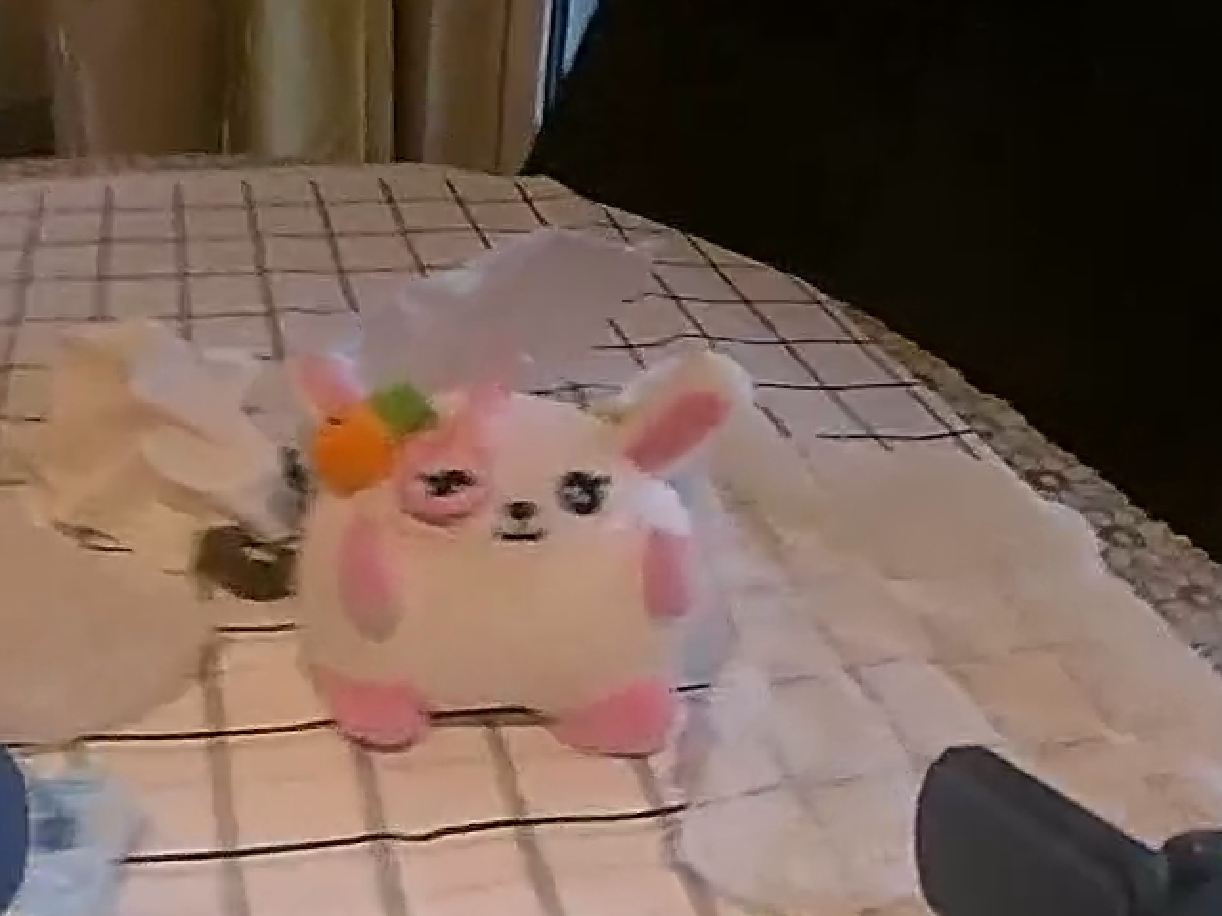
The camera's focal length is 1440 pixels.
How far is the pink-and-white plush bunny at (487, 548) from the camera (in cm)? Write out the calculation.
Real span ≈ 10.2 cm
Opposite edges: (301, 544), (697, 554)
Apparent span = √((697 − 301)² + (554 − 544)²) = 396 px
Depth = focal length × real span / apparent span = 1440 × 10.2 / 396 = 37.1 cm
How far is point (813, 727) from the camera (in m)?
0.396
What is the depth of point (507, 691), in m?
0.371
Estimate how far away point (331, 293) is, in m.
0.651
